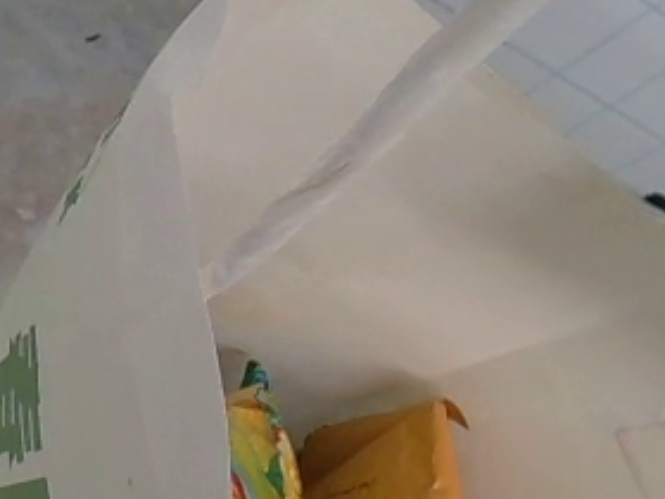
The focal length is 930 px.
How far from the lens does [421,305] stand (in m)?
0.22

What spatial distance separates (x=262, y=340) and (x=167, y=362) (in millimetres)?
143

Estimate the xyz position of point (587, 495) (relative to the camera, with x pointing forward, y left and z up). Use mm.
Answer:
(232, -62, -60)

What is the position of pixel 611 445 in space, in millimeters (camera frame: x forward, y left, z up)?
(226, -65, -47)

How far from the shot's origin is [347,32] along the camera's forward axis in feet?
0.49

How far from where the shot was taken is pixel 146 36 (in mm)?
499

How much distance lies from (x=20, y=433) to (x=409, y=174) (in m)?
0.09

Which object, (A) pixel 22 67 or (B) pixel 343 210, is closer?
(B) pixel 343 210

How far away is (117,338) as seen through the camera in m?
0.11

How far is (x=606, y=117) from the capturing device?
2.433 ft

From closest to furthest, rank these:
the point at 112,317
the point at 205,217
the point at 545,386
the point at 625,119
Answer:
the point at 112,317
the point at 205,217
the point at 545,386
the point at 625,119

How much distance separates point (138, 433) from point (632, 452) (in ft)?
0.50

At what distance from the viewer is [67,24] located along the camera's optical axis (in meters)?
0.47

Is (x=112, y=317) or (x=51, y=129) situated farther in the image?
(x=51, y=129)

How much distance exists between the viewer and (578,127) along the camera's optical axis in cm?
75.1

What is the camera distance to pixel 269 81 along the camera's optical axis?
0.510 ft

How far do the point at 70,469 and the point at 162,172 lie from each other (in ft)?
0.13

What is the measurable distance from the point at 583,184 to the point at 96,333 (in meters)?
0.10

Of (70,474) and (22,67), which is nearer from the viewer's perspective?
(70,474)

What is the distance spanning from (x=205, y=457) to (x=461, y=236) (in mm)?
113

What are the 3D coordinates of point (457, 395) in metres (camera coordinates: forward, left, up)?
(0.246, -0.032, -0.038)

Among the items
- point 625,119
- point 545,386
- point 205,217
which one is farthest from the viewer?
point 625,119

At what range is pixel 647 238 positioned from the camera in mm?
193
